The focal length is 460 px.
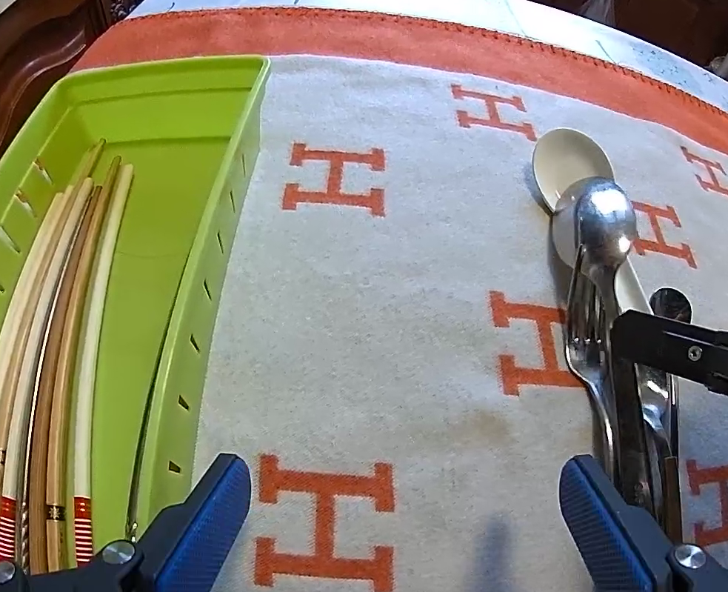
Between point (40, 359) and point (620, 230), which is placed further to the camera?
point (620, 230)

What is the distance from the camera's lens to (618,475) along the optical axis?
0.472 feet

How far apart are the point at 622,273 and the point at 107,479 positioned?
22.0 centimetres

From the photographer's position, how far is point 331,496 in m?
0.14

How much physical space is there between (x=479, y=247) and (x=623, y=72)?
258 millimetres

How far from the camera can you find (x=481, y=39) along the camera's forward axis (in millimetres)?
296

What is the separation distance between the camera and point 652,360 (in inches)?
5.35

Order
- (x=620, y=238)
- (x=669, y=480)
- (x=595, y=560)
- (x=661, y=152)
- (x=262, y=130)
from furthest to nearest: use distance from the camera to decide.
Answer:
(x=661, y=152) → (x=262, y=130) → (x=620, y=238) → (x=669, y=480) → (x=595, y=560)

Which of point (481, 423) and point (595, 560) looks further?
point (481, 423)

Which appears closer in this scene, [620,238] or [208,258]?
[208,258]

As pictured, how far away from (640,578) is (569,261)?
0.15 metres

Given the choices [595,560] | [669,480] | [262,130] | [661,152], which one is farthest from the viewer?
[661,152]

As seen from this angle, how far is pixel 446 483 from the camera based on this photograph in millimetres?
145

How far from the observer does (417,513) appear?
13.9 centimetres

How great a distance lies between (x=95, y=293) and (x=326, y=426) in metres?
0.11

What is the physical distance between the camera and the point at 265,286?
179 mm

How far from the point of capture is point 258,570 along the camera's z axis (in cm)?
12.6

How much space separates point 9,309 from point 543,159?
0.27 meters

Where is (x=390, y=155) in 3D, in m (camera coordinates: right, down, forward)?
(0.012, -0.070, 0.220)

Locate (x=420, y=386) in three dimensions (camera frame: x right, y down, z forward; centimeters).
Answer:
(2.0, 3.3, 16.2)

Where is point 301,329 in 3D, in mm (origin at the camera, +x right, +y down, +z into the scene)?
(-24, 12, 171)

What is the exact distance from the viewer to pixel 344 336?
0.17m

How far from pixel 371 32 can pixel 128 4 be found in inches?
15.07
